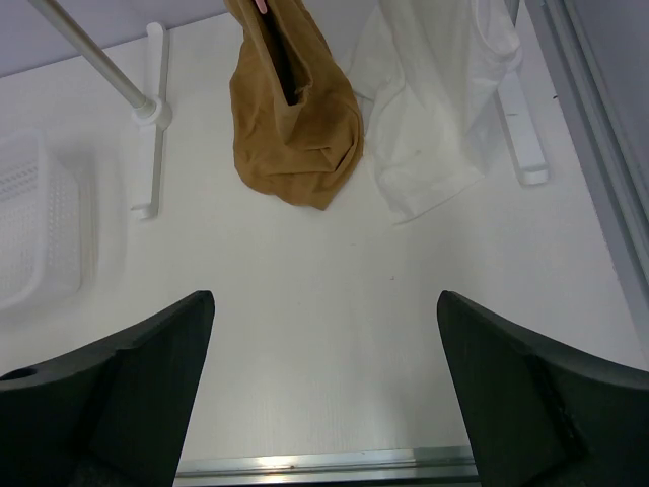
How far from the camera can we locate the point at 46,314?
578mm

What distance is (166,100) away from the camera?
65.5cm

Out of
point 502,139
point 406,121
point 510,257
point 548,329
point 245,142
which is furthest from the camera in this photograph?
point 245,142

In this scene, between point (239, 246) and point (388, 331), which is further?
point (239, 246)

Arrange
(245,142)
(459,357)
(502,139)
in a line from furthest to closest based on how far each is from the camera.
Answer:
(245,142), (502,139), (459,357)

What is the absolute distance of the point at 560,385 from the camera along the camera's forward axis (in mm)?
72

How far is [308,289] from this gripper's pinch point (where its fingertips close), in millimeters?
353

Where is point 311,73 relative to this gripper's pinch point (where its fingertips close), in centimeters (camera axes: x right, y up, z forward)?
(-1.6, 20.3, 26.7)

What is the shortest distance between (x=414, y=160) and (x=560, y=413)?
1.551ft

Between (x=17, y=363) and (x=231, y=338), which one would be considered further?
(x=17, y=363)

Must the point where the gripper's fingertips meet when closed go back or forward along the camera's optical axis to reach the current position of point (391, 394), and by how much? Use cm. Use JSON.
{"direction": "forward", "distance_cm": 29.2}

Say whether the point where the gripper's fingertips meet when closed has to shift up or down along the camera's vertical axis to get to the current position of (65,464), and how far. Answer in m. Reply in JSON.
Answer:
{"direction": "down", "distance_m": 0.018}

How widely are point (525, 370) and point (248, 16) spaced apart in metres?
0.349

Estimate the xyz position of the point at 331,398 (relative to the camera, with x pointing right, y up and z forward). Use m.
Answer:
(0.003, -0.172, 0.454)

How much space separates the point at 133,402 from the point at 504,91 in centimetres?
54.9

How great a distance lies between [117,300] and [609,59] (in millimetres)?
737

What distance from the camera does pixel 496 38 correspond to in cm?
32.5

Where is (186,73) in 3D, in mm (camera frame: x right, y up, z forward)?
(-241, 295, 667)

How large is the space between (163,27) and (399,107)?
0.454 metres

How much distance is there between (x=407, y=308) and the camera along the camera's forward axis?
0.465m

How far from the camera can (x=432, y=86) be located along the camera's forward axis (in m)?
0.516

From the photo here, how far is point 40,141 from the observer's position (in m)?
0.542

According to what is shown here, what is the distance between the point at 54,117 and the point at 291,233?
1.733ft

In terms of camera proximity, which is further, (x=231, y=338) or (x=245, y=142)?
(x=245, y=142)

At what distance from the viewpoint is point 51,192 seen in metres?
0.526

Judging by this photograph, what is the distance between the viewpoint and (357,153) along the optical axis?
52.8 cm

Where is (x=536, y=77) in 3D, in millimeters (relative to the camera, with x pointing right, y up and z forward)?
(274, 224, 518)
